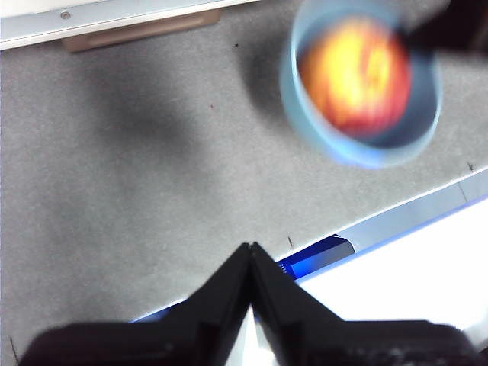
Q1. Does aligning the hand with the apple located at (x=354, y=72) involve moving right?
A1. yes

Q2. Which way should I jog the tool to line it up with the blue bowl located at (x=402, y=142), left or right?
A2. right

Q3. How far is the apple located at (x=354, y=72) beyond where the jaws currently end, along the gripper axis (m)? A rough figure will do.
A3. 0.16

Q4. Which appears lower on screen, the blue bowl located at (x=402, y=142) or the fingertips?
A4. the fingertips

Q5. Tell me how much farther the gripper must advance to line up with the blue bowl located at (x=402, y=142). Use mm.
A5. 160

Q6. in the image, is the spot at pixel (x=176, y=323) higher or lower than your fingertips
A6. lower

